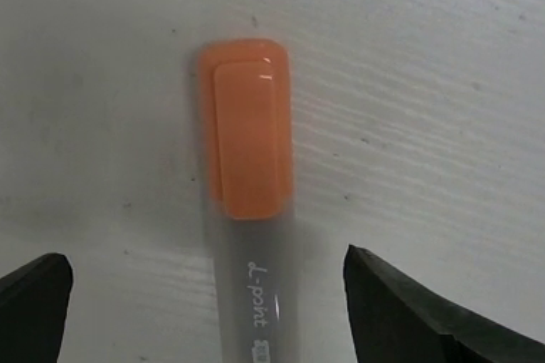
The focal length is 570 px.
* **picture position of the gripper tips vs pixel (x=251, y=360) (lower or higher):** Higher.
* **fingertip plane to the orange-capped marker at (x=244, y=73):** 3.1 centimeters.
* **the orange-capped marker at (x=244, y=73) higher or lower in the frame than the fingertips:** Higher.
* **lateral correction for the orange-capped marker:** Right by 1.0 centimeters.
